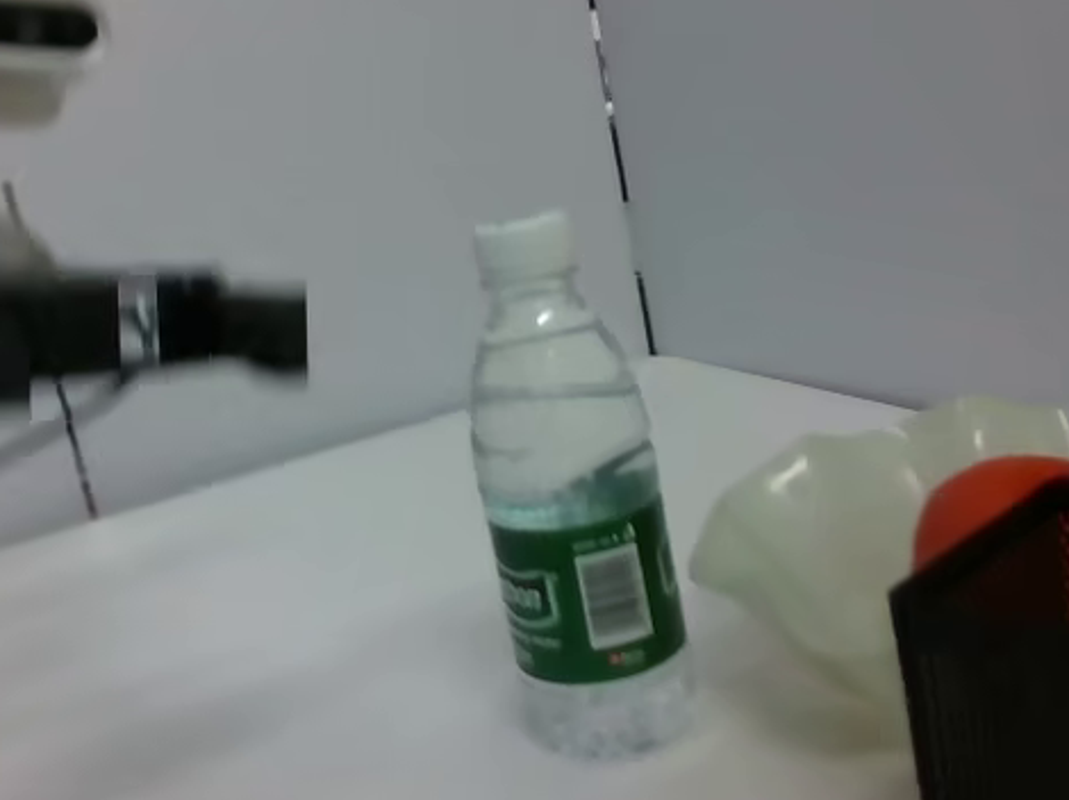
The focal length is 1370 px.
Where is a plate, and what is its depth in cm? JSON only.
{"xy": [817, 539], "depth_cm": 52.0}
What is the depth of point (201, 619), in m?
0.654
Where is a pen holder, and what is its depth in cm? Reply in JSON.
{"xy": [1045, 676], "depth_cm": 26.5}
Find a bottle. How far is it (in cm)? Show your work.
Location: (581, 517)
Endpoints: (519, 219), (620, 756)
Size in pixels = √((620 - 519)² + (756 - 219)²) = 546 px
Actual size ≈ 17.9 cm
Depth = focal length × actual size / size in pixels = 1370 × 17.9 / 546 = 44.9 cm
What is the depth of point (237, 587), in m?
0.687
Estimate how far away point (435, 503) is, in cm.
75.7
